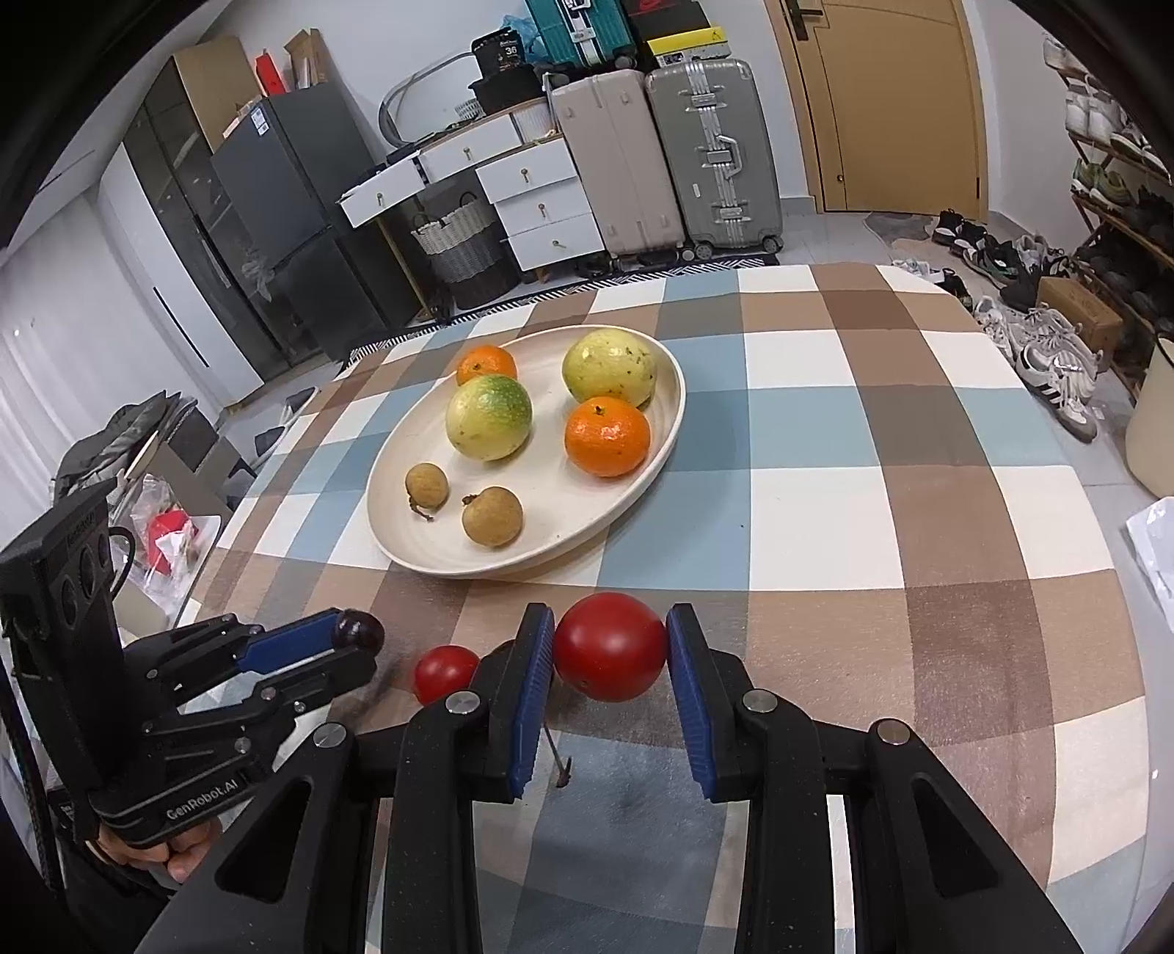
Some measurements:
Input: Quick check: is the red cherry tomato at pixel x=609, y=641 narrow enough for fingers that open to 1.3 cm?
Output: no
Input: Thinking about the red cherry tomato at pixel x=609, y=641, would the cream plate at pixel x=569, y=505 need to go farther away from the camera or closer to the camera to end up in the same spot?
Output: closer
